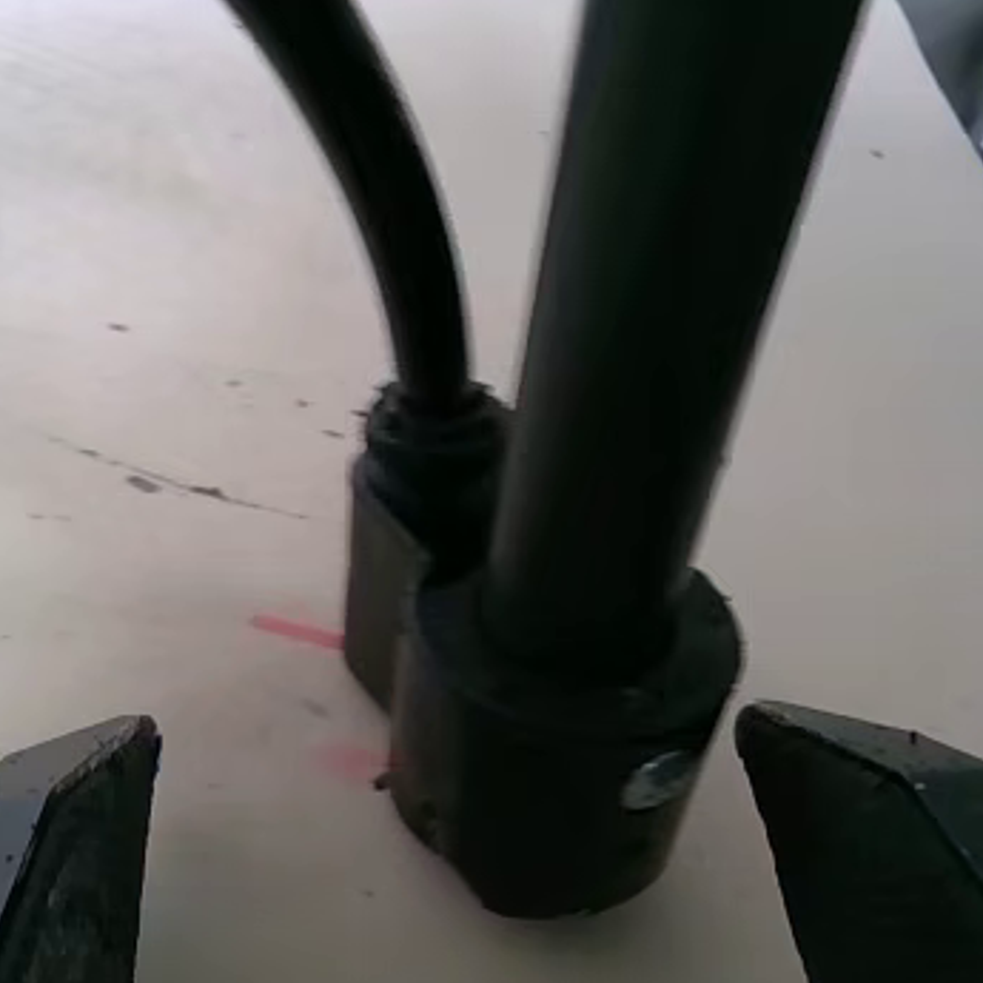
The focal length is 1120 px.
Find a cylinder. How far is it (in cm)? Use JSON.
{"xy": [619, 294], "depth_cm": 6.7}
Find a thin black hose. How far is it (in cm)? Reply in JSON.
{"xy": [292, 1], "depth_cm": 7.1}
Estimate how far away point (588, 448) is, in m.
0.074
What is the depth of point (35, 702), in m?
0.112
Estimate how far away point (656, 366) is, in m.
0.069
